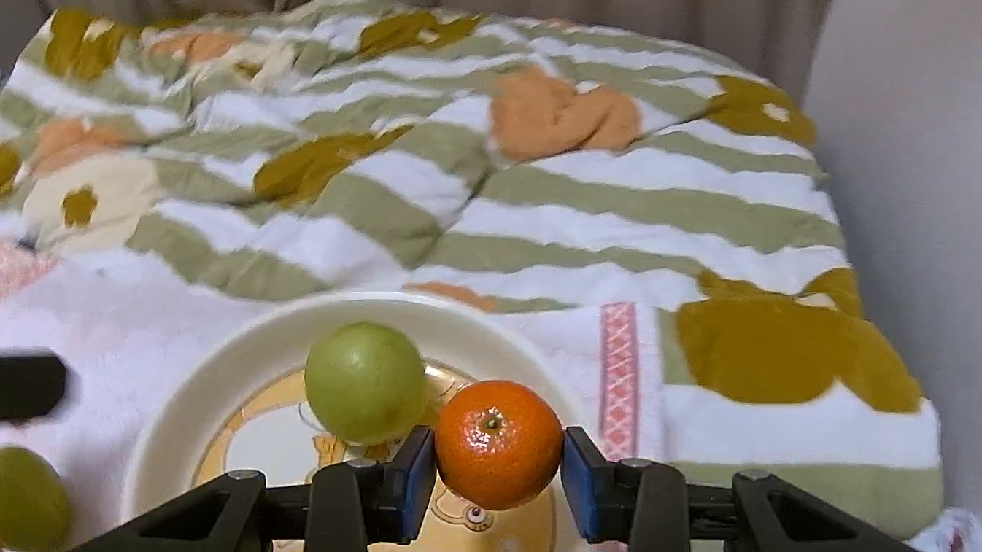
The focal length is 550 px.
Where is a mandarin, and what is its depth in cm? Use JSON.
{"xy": [497, 442], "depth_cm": 12.8}
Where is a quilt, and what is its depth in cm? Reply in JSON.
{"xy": [487, 182], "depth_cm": 68.1}
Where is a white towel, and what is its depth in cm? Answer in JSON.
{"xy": [99, 327], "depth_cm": 28.6}
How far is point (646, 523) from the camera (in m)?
0.077
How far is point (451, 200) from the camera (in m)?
0.635
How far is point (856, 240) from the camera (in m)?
0.802
